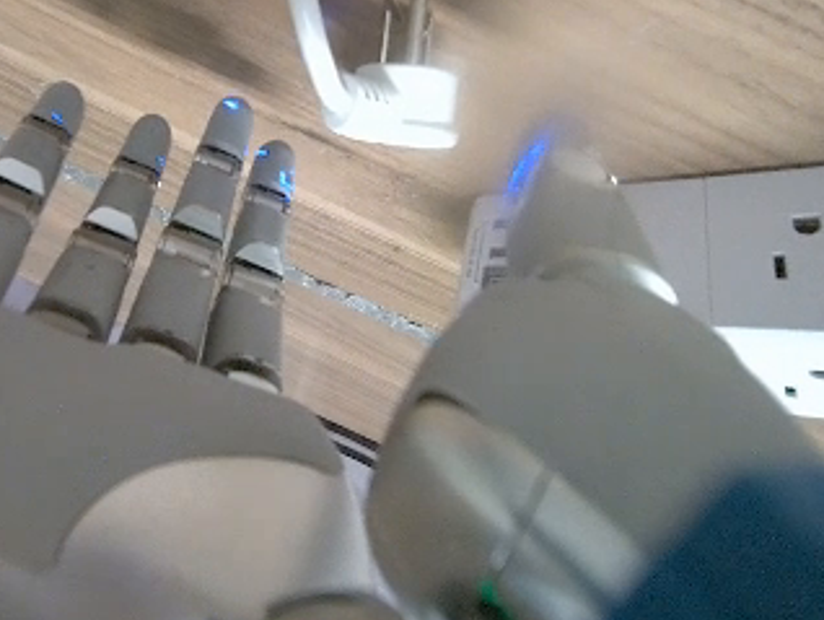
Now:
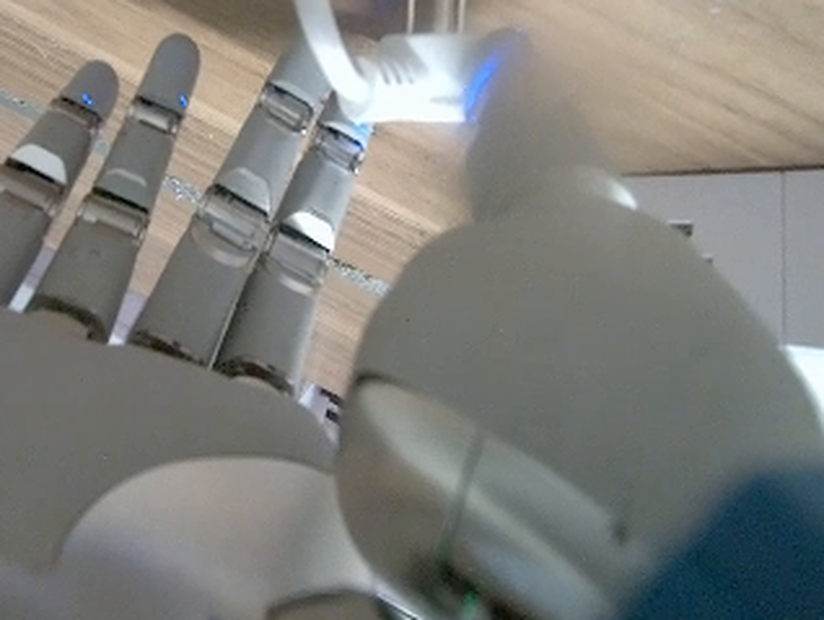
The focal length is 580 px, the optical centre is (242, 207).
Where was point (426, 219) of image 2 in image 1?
[400, 236]
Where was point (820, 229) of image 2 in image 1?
[735, 225]
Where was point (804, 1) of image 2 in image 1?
[703, 32]
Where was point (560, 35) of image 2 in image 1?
[507, 65]
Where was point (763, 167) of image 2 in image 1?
[687, 174]
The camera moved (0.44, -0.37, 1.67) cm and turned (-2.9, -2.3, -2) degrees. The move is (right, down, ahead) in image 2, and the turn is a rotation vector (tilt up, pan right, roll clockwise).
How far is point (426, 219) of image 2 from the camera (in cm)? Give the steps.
Match in image 1: (400, 236)
Lens distortion: small
Corrected for the turn = (400, 236) rotated by (2.9, 2.3, 2) degrees = (424, 213)
Disparity in y = 213 − 219 = -6 px, too small to triangulate
Depth by eye ≈ 25.2 cm
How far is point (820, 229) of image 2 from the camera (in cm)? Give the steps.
Match in image 1: (735, 225)
Lens distortion: small
Corrected for the turn = (735, 225) rotated by (2.9, 2.3, 2) degrees = (776, 214)
Disparity in x = 776 − 820 = -44 px
Pixels from centre = 776 − 242 = 534 px
Depth = (focal length × move right − pixels from centre × move ahead) / disparity = (580 × 0.44 − 534 × 1.67) / (-44) = (255.2 − 891.78) / (-44) = -636.58 / (-44) = 14.5 cm
